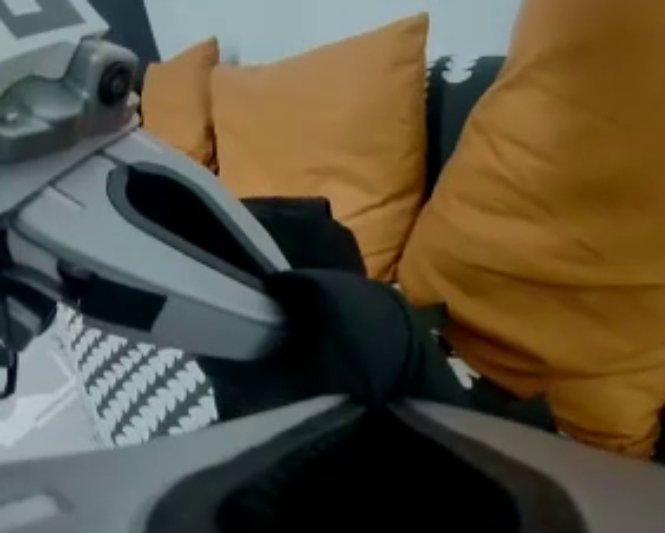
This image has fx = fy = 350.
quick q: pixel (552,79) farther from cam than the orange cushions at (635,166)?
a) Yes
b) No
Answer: a) Yes
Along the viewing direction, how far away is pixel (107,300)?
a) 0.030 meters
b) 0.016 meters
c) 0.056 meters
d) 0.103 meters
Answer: d) 0.103 meters
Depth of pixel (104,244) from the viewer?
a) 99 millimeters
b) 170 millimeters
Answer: a) 99 millimeters
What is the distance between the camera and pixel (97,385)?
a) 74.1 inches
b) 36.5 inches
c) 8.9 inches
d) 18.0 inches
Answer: d) 18.0 inches
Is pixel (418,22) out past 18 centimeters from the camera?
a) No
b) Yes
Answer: b) Yes
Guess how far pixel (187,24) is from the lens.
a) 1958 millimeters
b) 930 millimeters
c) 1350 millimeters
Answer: b) 930 millimeters
